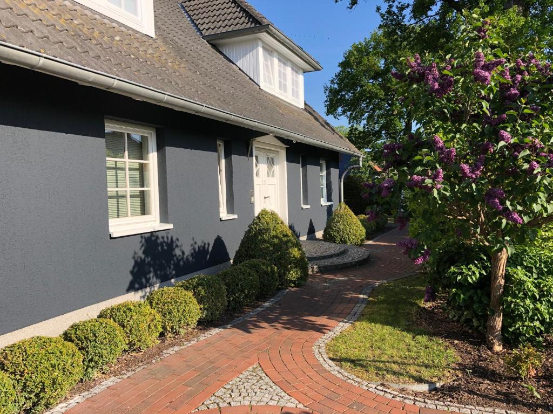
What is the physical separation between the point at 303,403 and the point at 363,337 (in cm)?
170

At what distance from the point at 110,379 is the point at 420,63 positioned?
15.2 ft

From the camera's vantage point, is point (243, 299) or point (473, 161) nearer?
point (473, 161)

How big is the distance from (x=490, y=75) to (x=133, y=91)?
13.2 ft

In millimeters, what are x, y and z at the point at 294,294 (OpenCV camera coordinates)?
(316, 1534, 7098)

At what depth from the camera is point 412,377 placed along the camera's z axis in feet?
12.7

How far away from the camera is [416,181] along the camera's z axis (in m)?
3.64

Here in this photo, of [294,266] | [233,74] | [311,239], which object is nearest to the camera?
[294,266]

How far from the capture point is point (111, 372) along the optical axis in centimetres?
414

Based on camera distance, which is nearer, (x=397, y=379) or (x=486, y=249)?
(x=397, y=379)

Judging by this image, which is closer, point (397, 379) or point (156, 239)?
point (397, 379)

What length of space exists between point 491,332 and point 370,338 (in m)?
1.33

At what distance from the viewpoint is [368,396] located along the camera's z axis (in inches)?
142

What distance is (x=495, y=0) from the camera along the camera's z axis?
9656mm

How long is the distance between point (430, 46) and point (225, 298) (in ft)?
33.2

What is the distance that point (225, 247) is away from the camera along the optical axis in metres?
8.13

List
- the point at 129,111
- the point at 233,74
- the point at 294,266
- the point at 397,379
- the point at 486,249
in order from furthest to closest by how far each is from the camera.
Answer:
the point at 233,74 > the point at 294,266 > the point at 129,111 > the point at 486,249 > the point at 397,379

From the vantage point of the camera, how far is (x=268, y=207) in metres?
10.8

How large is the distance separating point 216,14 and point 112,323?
10.0 metres

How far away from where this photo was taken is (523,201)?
379 cm

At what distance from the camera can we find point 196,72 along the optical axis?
7773 mm

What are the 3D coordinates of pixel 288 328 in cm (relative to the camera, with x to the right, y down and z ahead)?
(16, 163, 548)

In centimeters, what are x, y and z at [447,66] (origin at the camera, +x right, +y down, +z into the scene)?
(181, -150, 431)
